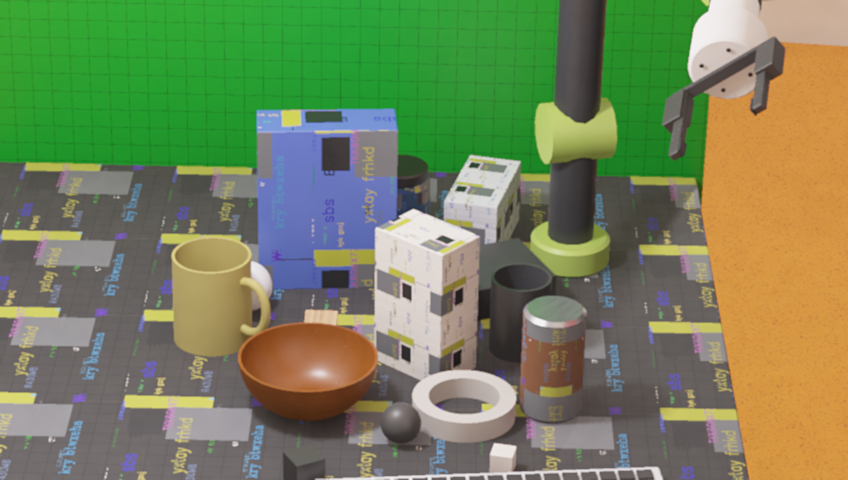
the point at x=831, y=102 or the ball seen at x=400, y=423 nearer to camera
Tell me briefly. -> The ball seen at x=400, y=423, by the look of it.
Depth of the block seen at x=303, y=464 from the viewer? Give it in centimeters. Tell me briefly. -> Estimated at 264cm.
Quick one: depth of the box seen at x=426, y=295? Give it in centimeters. Answer in a sentence. -> It's about 281cm away.
Distance from camera to the point at x=816, y=414: does it exceed 200cm? -> yep
Depth of the point at x=614, y=397 from the viewer? Give it in centimeters. Tell me briefly. -> Close to 283cm.
Given 150cm, is the point at x=366, y=382 nearer the camera than that? -> nope
Depth of the point at x=122, y=238 from the viewer? Give it in centimeters. Tell me briefly. -> Approximately 314cm.
